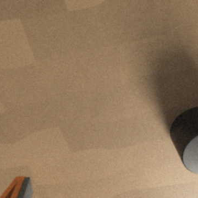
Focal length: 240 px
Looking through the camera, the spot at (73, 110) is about 8.5 in away.
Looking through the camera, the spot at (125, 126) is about 8.9 in away.
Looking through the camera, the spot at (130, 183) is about 10.4 in away.
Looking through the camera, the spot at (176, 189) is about 10.6 in away.
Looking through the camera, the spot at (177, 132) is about 8.4 in away.
